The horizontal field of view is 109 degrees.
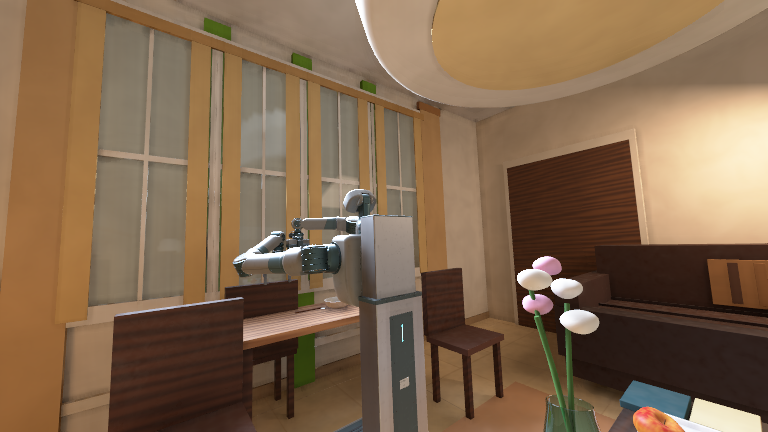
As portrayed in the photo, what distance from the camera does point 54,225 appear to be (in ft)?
4.97

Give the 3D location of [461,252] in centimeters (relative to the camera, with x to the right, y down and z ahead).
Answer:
(107.0, 50.4, 380.0)

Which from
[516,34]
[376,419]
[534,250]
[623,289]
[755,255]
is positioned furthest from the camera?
[534,250]

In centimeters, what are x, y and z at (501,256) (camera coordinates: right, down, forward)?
(167.0, 57.6, 391.4)

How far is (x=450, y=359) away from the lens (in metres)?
2.68

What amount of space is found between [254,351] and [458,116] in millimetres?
3798

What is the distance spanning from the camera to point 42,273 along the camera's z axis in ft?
4.84

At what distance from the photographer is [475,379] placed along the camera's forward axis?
2.28 meters

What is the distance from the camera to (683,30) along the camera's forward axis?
1.15m

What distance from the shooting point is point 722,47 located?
2.38 meters

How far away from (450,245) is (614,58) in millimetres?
2643

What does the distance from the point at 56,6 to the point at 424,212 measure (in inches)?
124.73

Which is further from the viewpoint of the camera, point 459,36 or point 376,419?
point 459,36

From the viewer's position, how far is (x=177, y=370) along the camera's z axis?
1.13m

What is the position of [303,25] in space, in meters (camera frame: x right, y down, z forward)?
(-0.668, -1.580, 2.284)

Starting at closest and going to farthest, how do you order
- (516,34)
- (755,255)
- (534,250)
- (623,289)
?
(516,34)
(755,255)
(623,289)
(534,250)

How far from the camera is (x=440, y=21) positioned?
103.8 centimetres

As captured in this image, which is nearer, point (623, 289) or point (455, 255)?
point (623, 289)

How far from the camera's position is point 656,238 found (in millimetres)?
2674

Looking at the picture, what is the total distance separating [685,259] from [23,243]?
4434 millimetres

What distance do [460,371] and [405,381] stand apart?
66.38 inches

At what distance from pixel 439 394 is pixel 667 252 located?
225.4cm

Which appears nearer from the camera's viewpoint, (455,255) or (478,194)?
(455,255)
